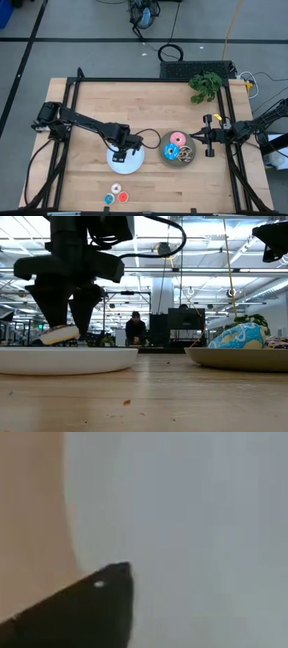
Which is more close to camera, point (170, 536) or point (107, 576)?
point (107, 576)
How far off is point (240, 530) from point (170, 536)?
2.2 centimetres
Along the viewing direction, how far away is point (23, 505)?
16.9 centimetres
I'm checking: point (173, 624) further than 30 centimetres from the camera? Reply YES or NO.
NO
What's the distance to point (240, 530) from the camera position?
14.2 centimetres
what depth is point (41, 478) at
16.3 centimetres
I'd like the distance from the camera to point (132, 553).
15.5 centimetres
